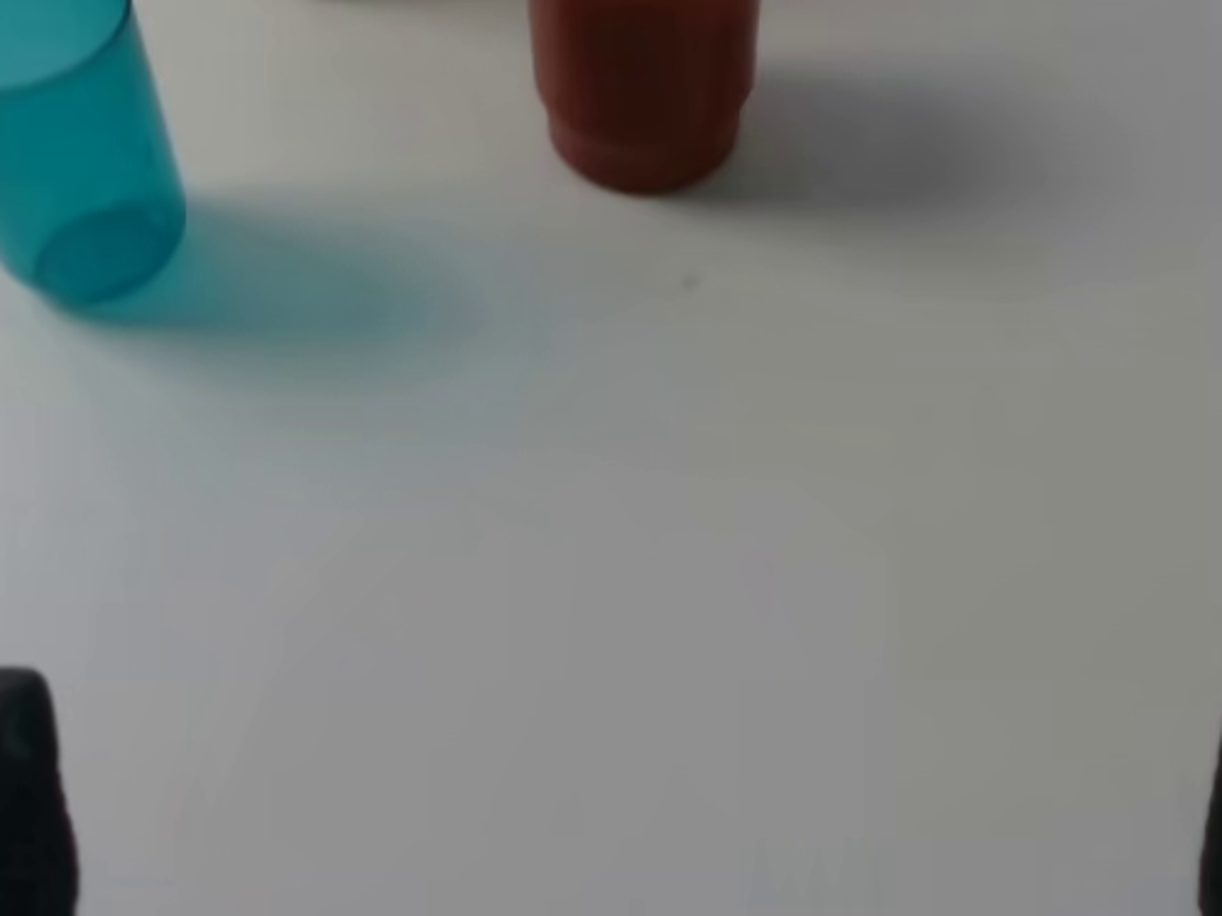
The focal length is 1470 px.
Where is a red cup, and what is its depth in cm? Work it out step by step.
Position in the image: (645, 13)
Edge pixels: (527, 2), (758, 29)
Size in the image = sqrt((758 - 527)^2 + (29 - 2)^2) = 233 px
Real size ≈ 7.7 cm
Depth = focal length * real size / size in the image = 1470 * 7.7 / 233 = 48.6 cm
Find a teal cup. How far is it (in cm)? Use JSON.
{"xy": [40, 118], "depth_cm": 43.0}
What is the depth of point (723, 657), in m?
0.403
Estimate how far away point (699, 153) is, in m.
0.510
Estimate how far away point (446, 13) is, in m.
0.583
